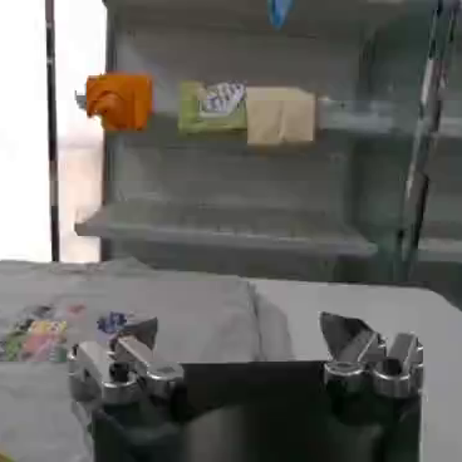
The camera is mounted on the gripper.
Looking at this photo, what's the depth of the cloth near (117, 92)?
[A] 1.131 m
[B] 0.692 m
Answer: A
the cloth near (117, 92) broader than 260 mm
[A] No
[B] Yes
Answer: A
